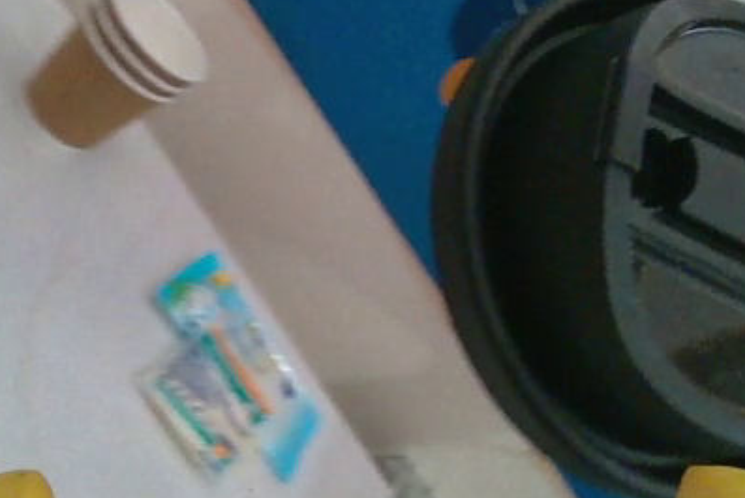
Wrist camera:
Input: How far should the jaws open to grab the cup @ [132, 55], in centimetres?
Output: 7.1 centimeters
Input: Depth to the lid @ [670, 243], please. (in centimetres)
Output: 10.1 centimeters
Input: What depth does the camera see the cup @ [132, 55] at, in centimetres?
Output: 49.0 centimeters
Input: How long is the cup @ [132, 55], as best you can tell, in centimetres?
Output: 12.9 centimeters
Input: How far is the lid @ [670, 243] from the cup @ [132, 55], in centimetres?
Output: 44.9 centimeters
